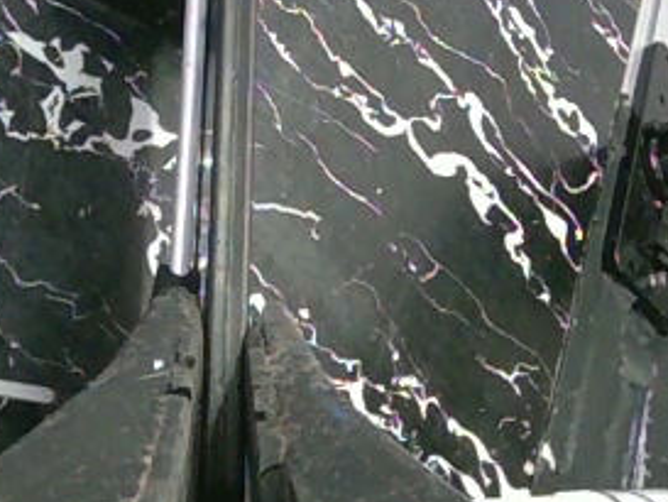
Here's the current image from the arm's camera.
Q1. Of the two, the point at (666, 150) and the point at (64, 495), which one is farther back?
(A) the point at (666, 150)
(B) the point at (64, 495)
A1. A

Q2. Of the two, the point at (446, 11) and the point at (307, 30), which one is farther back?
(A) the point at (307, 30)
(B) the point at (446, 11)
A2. B

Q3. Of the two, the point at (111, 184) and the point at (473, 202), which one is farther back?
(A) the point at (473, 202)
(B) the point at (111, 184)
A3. A

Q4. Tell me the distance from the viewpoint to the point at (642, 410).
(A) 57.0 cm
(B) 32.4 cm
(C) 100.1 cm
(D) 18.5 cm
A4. A

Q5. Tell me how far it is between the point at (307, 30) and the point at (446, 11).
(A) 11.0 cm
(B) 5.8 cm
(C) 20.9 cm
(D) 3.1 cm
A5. A

